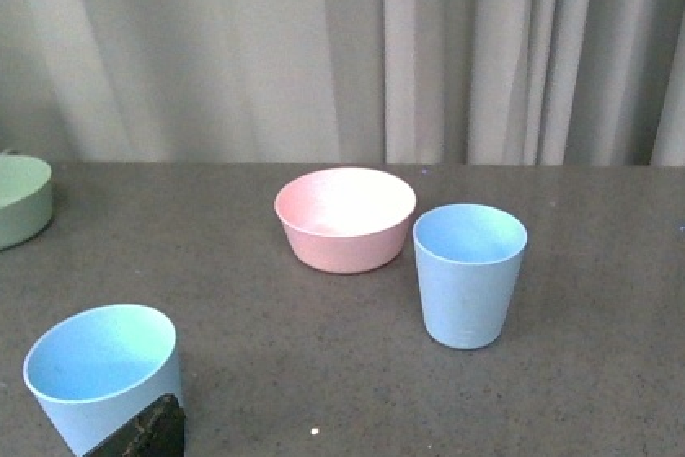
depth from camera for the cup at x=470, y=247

49 centimetres

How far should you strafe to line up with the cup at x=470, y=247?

right: 5 centimetres

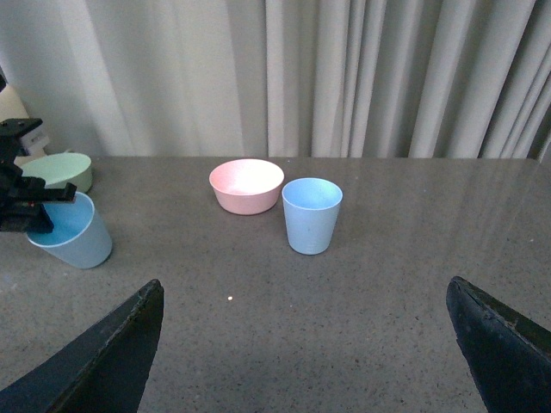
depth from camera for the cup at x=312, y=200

49 centimetres

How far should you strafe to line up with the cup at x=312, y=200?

right: 4 centimetres

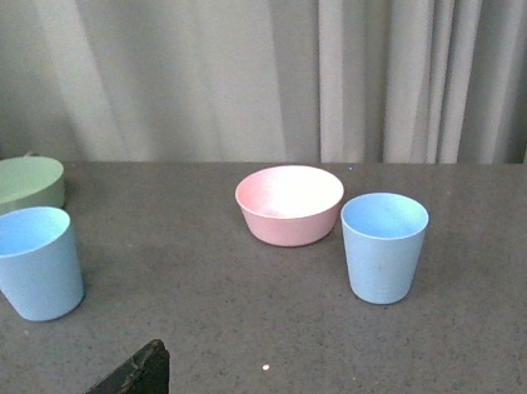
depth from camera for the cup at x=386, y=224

49 centimetres

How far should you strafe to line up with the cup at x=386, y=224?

right: 4 centimetres

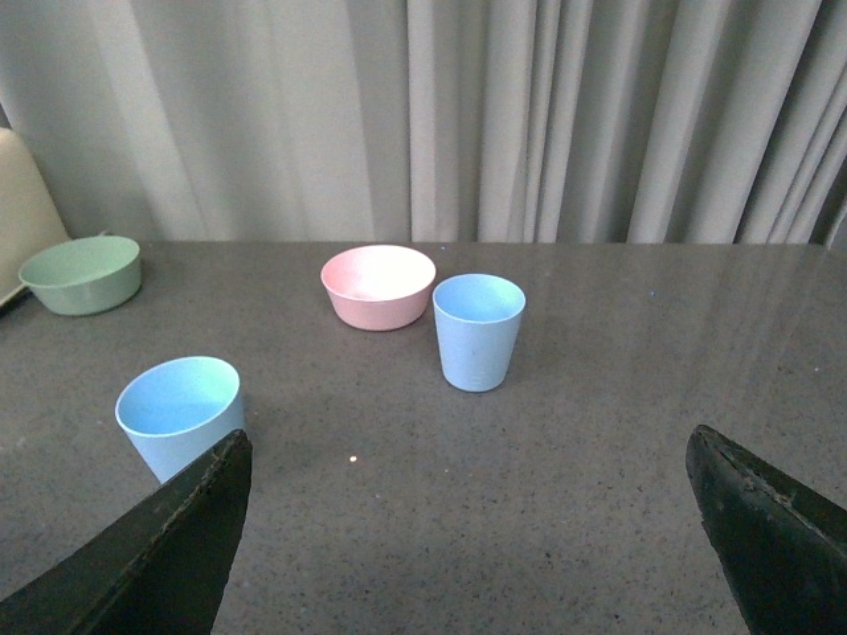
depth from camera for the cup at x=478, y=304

49 centimetres

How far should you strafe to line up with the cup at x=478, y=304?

right: 4 centimetres

